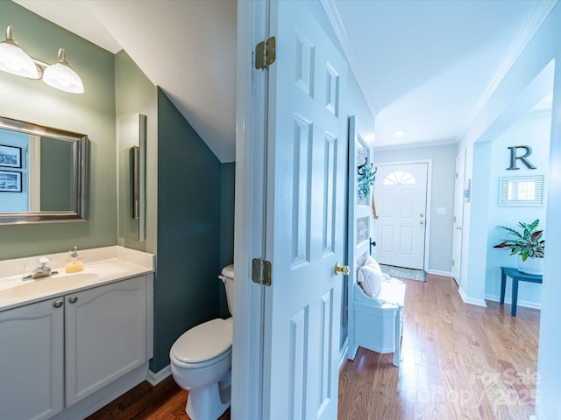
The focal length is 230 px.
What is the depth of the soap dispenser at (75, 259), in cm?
150.8
